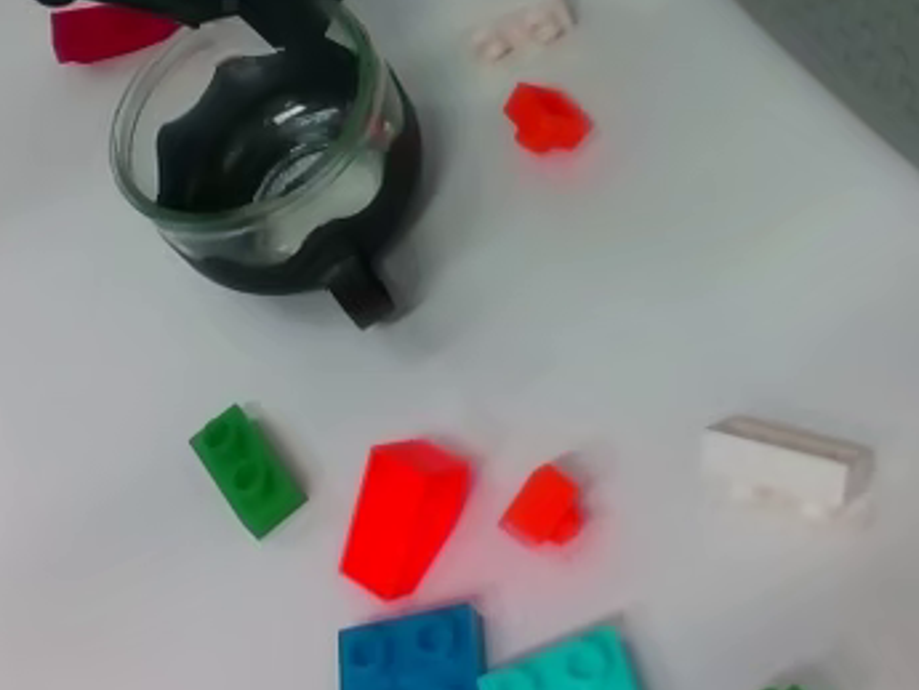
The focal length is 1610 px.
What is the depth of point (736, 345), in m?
0.38
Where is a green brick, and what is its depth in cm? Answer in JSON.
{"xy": [233, 446], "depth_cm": 40.2}
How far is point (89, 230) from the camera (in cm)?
48.0
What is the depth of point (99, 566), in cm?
41.0
